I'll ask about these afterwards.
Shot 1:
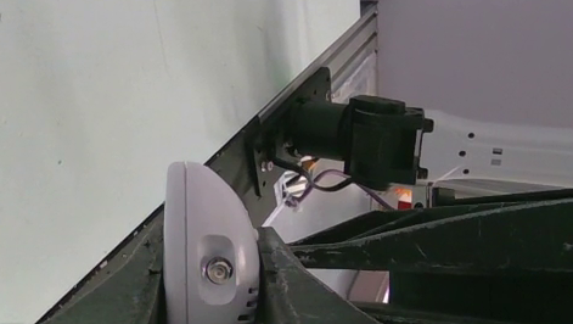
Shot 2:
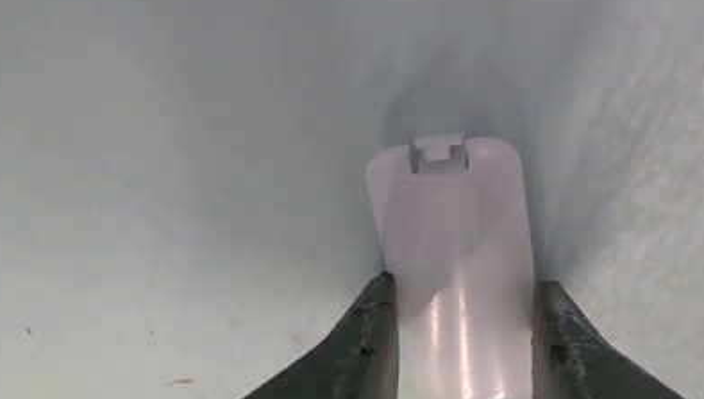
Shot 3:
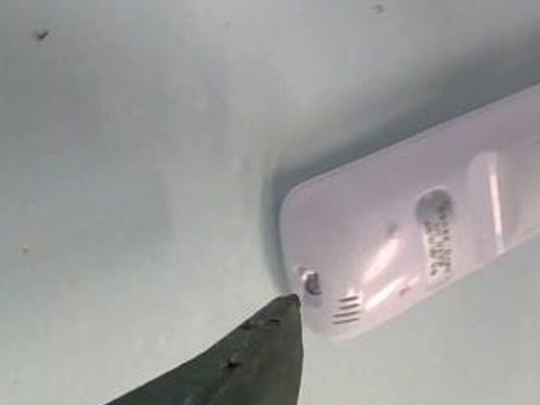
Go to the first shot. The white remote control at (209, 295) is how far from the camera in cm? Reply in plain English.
I'd estimate 9.8 centimetres.
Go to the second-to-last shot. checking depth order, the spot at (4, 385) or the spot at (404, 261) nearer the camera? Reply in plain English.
It's the spot at (404, 261).
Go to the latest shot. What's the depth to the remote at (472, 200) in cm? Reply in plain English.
18.8 centimetres from the camera.
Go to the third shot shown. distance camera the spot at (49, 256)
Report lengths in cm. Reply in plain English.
16.2 centimetres.
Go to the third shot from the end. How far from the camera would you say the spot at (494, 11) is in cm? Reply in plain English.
74.7 centimetres, roughly.
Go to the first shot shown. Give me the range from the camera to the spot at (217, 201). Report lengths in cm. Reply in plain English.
The spot at (217, 201) sits about 10.3 centimetres away.
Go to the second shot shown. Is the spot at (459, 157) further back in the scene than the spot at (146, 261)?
No.
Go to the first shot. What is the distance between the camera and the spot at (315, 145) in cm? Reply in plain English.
The camera is 57.2 centimetres from the spot at (315, 145).
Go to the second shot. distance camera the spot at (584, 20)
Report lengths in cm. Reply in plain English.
12.0 centimetres or so.
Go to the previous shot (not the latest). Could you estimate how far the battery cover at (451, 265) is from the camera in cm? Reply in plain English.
Its depth is about 14.2 centimetres.
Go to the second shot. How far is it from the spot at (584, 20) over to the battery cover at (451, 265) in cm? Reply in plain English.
Straight line: 5.0 centimetres.
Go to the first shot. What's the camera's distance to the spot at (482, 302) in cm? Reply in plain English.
Estimated at 19.4 centimetres.
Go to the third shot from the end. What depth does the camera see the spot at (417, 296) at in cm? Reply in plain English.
Looks like 21.4 centimetres.
